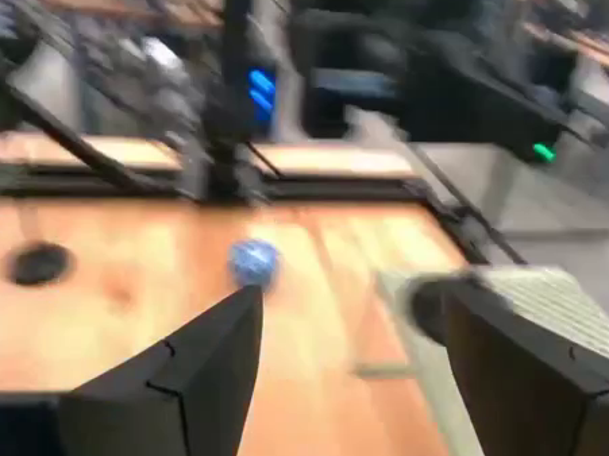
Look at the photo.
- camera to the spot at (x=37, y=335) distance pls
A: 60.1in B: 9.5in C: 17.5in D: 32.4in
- C
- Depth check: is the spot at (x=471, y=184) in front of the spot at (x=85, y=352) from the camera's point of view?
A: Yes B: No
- B
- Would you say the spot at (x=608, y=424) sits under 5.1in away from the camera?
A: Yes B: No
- A
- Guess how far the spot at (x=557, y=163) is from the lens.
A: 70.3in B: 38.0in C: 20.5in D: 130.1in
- D
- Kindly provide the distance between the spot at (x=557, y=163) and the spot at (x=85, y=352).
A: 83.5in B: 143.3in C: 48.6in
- B
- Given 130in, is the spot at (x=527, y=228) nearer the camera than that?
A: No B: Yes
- B
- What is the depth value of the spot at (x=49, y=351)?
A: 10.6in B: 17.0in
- B
